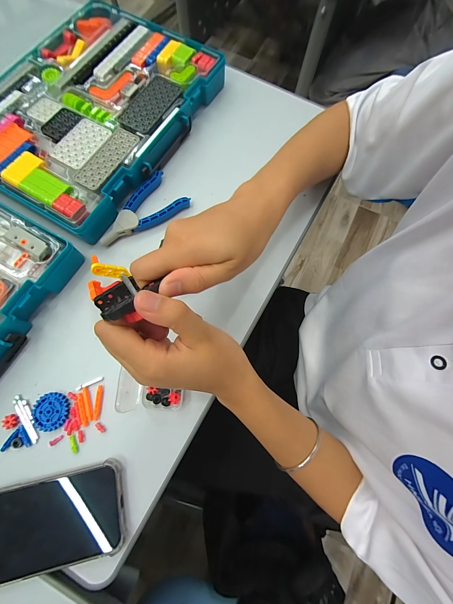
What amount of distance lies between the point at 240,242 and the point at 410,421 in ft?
0.655

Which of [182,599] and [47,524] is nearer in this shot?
[47,524]

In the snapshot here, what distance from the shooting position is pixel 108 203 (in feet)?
1.057

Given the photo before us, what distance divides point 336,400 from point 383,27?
1.234 metres

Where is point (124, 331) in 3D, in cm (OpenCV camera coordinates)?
(-7.0, 2.0, 17.0)

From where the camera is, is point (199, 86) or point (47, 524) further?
point (199, 86)

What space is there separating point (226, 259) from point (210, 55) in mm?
400

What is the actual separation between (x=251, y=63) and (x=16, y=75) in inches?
53.40

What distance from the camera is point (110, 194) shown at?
32.4 centimetres

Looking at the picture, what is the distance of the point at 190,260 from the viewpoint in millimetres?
183

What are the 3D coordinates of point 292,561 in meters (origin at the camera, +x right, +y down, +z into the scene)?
(0.126, 0.495, 0.473)

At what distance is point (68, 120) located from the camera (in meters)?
0.343

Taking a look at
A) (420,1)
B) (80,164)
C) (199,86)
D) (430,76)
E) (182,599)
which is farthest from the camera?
(420,1)

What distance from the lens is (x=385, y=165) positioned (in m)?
0.263

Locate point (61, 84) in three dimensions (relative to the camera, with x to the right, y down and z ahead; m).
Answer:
(-0.242, -0.319, 0.364)

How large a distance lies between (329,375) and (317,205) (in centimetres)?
24.1

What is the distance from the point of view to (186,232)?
183mm

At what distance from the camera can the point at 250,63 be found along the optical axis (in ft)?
4.239

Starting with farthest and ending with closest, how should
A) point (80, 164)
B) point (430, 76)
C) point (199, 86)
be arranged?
point (199, 86) → point (80, 164) → point (430, 76)

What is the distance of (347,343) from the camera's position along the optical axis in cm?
30.2

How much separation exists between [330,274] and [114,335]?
0.996 meters

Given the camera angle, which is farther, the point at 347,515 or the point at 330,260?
the point at 330,260

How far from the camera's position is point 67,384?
0.290 meters
